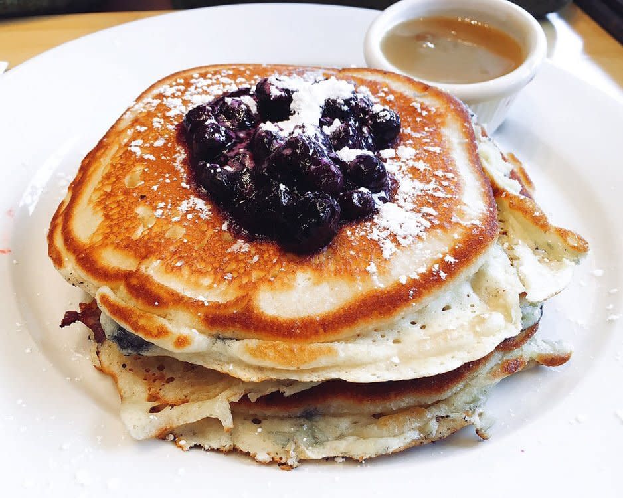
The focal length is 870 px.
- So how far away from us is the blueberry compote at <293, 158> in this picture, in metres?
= 0.26
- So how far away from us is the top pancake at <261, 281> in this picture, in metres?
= 0.26
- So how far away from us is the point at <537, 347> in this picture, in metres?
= 0.28
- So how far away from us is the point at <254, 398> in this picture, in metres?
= 0.26
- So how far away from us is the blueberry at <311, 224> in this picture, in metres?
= 0.25
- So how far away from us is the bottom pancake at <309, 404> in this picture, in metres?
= 0.26
